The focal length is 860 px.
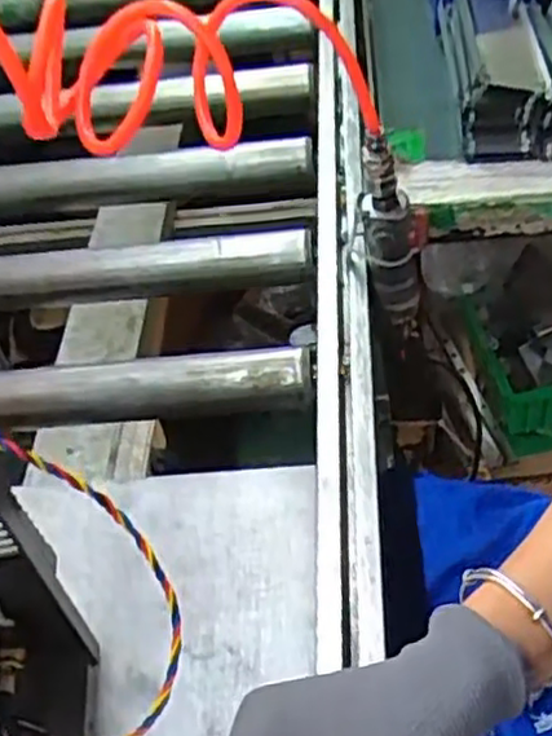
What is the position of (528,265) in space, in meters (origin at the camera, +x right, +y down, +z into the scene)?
(0.313, -0.126, 1.056)

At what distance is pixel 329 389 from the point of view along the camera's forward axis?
0.625 m

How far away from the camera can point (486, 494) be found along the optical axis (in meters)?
0.645

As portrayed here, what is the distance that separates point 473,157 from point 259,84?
34.5cm

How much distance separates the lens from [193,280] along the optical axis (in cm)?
79.6

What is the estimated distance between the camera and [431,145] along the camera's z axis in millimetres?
772

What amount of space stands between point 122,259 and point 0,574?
0.399 m

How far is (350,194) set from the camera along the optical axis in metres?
0.820

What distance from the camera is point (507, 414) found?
1021 millimetres

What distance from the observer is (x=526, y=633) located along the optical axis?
345 mm

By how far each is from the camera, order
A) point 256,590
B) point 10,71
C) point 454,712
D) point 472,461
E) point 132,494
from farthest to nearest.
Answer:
point 472,461 > point 132,494 > point 256,590 > point 10,71 > point 454,712

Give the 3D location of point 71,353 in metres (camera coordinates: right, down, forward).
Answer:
(-0.247, -0.015, 1.081)

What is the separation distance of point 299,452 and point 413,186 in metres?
0.358

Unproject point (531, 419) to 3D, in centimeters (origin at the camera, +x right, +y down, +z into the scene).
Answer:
(30.3, 6.1, 99.3)

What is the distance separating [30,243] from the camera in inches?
53.01

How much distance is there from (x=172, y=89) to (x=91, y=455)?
0.413m

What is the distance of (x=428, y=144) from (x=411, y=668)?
0.543 m

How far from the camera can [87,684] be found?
0.486 metres

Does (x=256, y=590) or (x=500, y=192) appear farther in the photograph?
(x=500, y=192)

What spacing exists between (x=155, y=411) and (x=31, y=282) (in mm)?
203

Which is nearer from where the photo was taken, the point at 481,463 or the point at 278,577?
the point at 278,577

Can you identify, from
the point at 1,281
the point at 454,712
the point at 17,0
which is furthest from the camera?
the point at 17,0

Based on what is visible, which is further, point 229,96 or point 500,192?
point 500,192
